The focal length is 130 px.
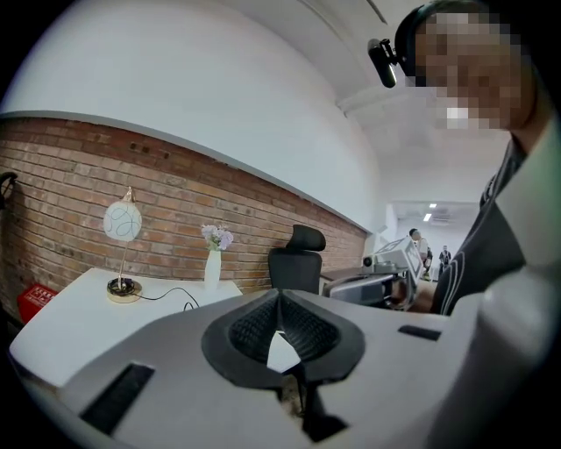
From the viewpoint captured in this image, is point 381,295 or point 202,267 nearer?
point 381,295

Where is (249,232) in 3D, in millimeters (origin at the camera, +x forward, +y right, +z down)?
(851, -203, 51)

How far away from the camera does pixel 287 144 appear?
0.82 meters

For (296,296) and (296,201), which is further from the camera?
(296,201)

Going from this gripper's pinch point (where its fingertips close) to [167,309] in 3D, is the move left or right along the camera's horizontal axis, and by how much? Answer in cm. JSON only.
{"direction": "left", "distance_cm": 42.3}

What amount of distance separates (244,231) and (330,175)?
950 millimetres

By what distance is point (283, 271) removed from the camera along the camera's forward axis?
0.87 metres

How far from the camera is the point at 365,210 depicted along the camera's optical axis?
75.20 inches

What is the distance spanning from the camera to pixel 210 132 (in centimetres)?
52.0

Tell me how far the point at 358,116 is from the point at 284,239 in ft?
7.55

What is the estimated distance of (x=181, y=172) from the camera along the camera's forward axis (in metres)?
0.57

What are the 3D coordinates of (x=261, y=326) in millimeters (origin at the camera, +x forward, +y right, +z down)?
(75, -12, 68)

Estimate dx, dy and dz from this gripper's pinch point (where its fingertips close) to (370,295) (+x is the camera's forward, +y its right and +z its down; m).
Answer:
(0.028, 0.106, 0.036)

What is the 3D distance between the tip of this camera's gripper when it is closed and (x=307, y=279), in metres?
0.95

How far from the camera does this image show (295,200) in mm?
1096

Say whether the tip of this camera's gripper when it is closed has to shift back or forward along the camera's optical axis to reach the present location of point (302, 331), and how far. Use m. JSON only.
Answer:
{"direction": "back", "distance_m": 0.040}

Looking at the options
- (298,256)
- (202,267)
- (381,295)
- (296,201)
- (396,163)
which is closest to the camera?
(381,295)

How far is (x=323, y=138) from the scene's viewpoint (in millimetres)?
1083

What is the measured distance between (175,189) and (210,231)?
31.1 cm

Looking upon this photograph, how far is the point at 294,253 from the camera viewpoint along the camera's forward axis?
0.97 metres

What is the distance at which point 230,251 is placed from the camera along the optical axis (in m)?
0.77

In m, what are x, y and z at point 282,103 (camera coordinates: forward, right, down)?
(0.768, 0.018, -0.889)

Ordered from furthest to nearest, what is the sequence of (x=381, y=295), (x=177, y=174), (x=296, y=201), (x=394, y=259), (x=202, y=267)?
(x=296, y=201), (x=202, y=267), (x=177, y=174), (x=394, y=259), (x=381, y=295)

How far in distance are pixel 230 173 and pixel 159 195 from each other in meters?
0.41

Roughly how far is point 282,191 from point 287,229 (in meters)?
0.30

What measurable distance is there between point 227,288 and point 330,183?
1.18 m

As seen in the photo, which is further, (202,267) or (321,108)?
(321,108)
